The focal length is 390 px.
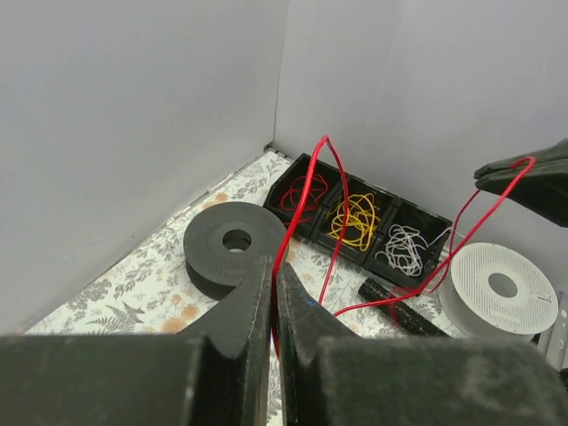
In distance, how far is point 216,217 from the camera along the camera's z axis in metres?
0.768

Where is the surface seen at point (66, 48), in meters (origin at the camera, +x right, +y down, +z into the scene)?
(-0.276, -0.210, 0.489)

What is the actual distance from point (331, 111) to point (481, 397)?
2.990ft

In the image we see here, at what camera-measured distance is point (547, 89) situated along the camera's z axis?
63.2 cm

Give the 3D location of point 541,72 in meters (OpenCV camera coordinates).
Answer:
(0.411, -0.223, 0.624)

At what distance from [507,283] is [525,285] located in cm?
3.3

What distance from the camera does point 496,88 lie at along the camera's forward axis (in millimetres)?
676

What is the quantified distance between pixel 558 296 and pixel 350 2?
73.7cm

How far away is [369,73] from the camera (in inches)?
31.34

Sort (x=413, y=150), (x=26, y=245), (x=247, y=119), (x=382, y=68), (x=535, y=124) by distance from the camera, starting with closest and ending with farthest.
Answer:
(x=26, y=245), (x=535, y=124), (x=382, y=68), (x=413, y=150), (x=247, y=119)

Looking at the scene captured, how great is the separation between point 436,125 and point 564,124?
0.683 feet

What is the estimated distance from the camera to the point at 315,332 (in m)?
0.080

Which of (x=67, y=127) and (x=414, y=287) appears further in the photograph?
(x=414, y=287)

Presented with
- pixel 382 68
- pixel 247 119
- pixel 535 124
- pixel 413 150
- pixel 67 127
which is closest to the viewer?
pixel 67 127

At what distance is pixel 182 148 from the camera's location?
30.51 inches

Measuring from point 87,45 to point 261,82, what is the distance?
1.414ft

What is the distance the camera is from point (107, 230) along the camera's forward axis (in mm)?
709

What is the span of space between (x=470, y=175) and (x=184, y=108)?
1.897ft

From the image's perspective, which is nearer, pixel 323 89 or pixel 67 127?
pixel 67 127

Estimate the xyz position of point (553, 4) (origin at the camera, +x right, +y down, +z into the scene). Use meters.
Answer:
(0.391, -0.302, 0.570)

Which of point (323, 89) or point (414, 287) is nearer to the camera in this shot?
point (414, 287)

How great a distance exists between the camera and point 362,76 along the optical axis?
80.9cm

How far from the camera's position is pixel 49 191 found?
56.7 centimetres
